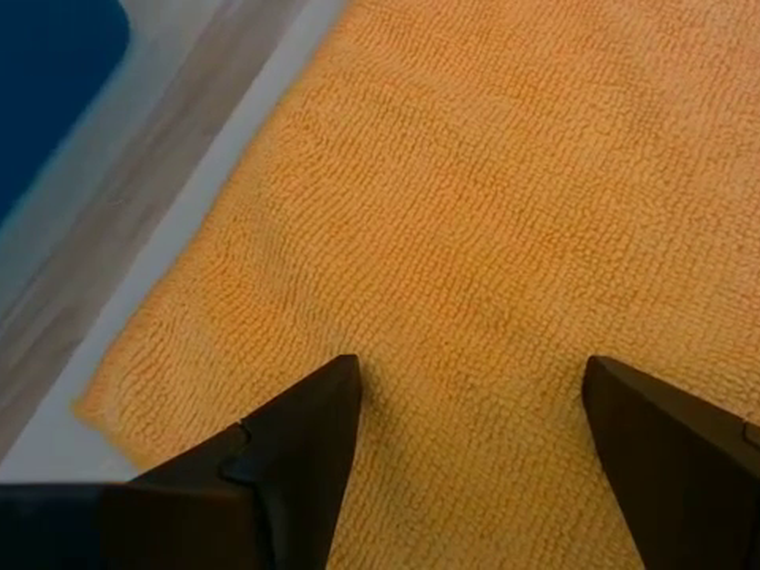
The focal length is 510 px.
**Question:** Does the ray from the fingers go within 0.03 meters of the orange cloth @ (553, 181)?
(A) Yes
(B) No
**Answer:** B

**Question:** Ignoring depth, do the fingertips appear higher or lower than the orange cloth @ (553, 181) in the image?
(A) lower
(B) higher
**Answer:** A

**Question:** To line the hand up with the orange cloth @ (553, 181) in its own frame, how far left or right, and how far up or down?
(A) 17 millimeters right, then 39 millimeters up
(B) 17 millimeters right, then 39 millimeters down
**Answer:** A

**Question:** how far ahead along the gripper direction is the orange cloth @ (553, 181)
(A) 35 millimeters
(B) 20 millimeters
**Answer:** B

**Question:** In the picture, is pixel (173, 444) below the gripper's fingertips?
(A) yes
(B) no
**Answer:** A

